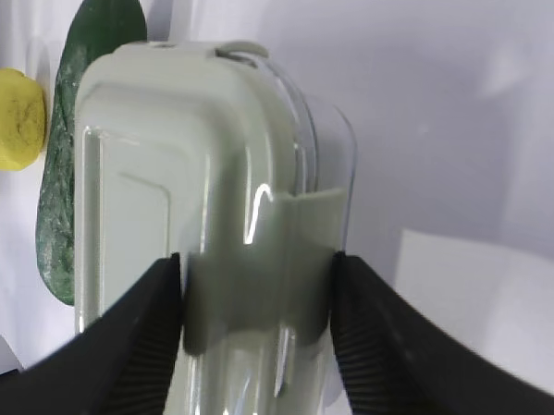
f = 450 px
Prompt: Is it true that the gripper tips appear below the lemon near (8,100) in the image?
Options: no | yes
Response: yes

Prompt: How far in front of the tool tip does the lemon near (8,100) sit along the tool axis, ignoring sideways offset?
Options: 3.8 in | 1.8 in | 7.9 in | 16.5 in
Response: 7.9 in

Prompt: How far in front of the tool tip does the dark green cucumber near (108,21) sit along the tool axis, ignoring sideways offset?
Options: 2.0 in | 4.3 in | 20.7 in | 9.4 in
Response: 4.3 in

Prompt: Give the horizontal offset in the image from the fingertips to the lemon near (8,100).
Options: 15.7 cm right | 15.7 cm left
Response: 15.7 cm left

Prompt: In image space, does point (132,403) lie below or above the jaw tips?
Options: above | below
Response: below

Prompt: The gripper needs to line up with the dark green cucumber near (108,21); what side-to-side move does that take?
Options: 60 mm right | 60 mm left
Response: 60 mm left

